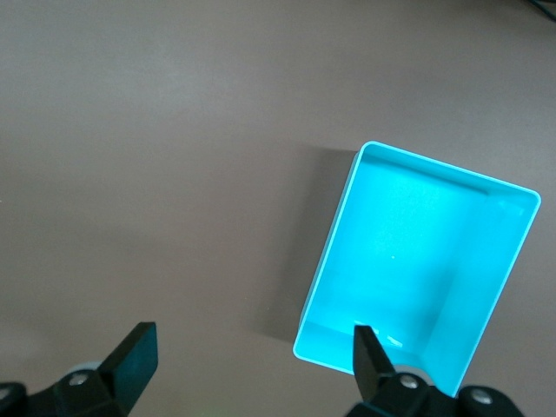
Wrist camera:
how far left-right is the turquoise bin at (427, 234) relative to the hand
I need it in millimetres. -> Taken left-right from the claw, the turquoise bin at (427, 234) is located 252 millimetres to the right.
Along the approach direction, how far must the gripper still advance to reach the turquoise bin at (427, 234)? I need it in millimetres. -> The along-axis distance from the fingertips to the turquoise bin at (427, 234) works out to 372 millimetres.
